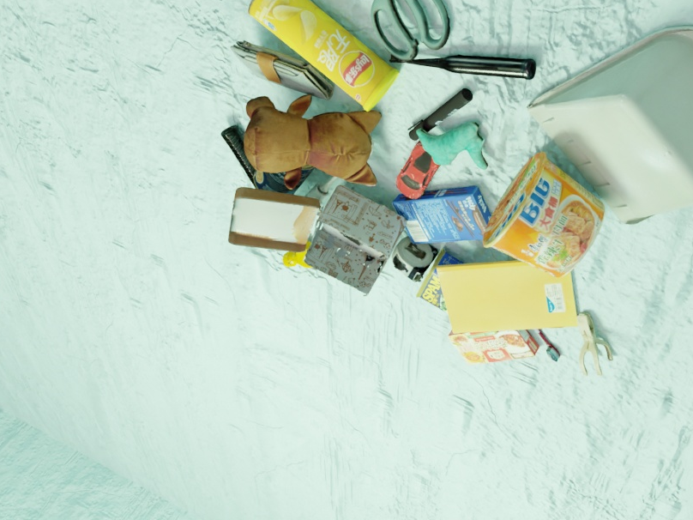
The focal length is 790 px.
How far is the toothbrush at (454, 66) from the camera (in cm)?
103.6
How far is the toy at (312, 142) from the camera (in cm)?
117.4
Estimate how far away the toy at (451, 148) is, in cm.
111.5
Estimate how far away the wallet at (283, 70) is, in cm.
115.2
